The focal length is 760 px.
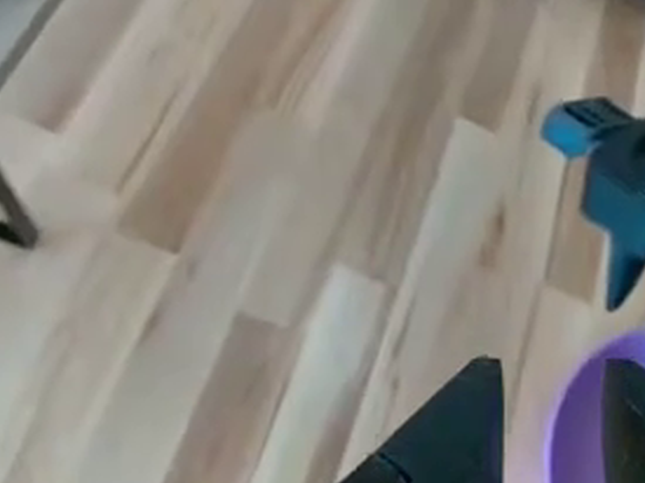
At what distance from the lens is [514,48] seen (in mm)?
590

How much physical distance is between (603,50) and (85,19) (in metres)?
0.39

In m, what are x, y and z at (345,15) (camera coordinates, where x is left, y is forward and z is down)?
(-0.019, 0.572, -0.166)

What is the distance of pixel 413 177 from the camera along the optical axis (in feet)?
1.74

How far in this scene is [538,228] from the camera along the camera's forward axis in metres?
0.53

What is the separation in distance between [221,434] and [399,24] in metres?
0.32

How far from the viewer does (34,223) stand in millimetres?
477

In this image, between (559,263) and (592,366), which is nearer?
(592,366)

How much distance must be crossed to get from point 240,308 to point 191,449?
0.280 feet

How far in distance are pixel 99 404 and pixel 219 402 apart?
0.06 metres

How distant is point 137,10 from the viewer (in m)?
0.54

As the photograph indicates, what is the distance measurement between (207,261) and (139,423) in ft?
0.33

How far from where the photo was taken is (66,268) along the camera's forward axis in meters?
0.47

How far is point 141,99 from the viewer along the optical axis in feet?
1.70

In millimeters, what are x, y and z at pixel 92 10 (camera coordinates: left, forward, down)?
(143, 536, -149)

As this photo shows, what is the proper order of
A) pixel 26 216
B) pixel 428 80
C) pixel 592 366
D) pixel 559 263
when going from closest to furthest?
pixel 26 216, pixel 592 366, pixel 559 263, pixel 428 80

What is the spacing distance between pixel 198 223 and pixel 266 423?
129mm

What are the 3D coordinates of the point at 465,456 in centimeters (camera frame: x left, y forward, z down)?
(-1.4, 7.2, 2.1)

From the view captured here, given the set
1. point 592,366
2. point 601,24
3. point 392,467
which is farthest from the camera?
point 601,24

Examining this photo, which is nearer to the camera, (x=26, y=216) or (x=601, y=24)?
(x=26, y=216)

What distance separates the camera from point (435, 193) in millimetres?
528

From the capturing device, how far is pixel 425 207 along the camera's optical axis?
0.52 meters
